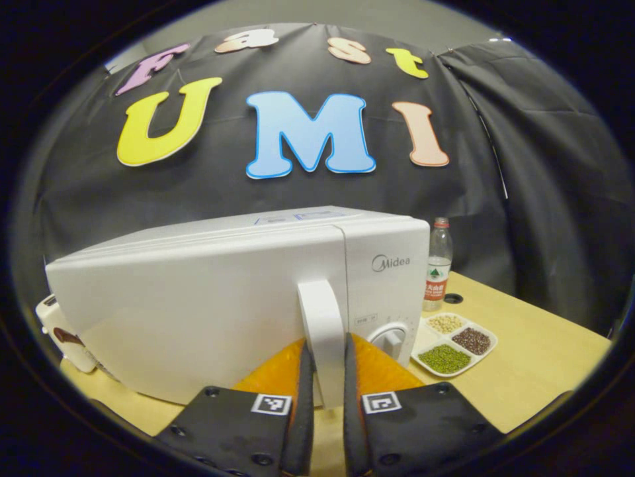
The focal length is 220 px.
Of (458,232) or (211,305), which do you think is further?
(458,232)

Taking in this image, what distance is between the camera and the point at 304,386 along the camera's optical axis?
0.076 m

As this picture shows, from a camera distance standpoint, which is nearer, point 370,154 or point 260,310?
point 260,310

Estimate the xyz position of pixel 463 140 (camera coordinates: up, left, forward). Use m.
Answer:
(0.475, -0.606, 0.638)

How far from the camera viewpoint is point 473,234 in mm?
639

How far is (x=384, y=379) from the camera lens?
7.7 cm

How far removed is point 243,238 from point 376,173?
54.4cm

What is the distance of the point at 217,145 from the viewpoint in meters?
0.456

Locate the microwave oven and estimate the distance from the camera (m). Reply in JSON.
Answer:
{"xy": [231, 298], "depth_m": 0.123}

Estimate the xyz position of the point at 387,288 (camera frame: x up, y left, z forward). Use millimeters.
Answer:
(-42, -53, 148)

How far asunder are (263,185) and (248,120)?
216 millimetres

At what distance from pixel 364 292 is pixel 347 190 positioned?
0.468 m

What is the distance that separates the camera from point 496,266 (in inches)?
26.35

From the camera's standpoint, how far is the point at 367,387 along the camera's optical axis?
7.2 centimetres

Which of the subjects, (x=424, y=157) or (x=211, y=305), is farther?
(x=424, y=157)

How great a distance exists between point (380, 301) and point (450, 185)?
693mm

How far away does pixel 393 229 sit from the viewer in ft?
0.461

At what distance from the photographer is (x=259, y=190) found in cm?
51.0
